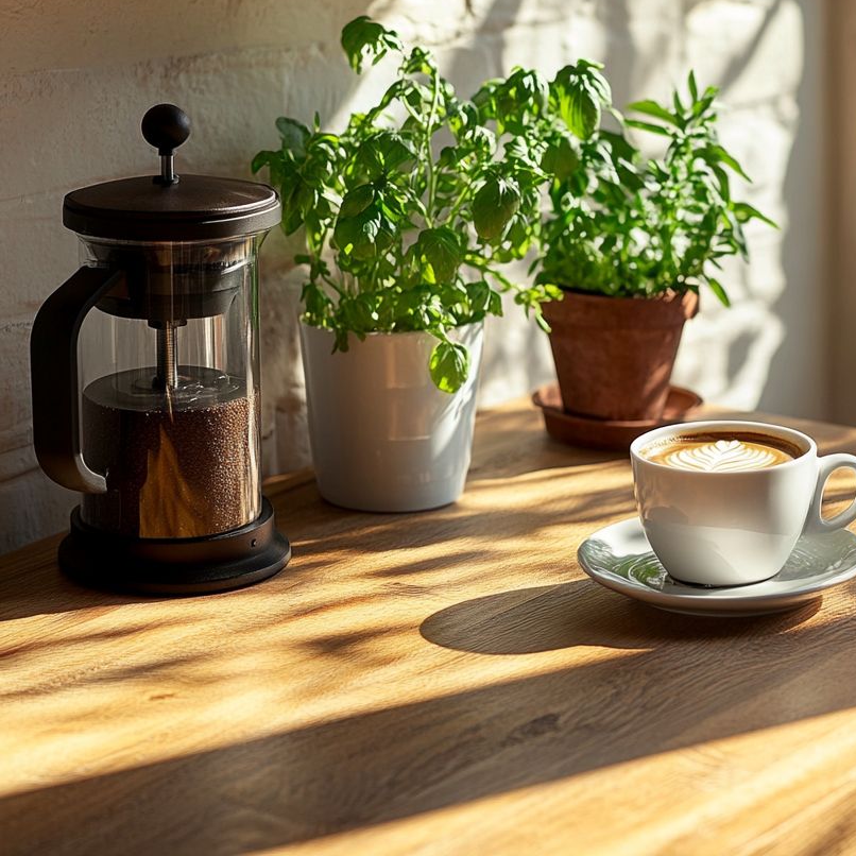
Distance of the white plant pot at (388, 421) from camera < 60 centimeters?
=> nope
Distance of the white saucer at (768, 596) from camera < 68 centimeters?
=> nope
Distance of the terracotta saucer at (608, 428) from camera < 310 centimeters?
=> yep
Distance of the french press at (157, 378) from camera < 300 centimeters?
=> yep
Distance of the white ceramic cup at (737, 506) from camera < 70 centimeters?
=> nope
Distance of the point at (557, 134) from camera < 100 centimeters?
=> nope
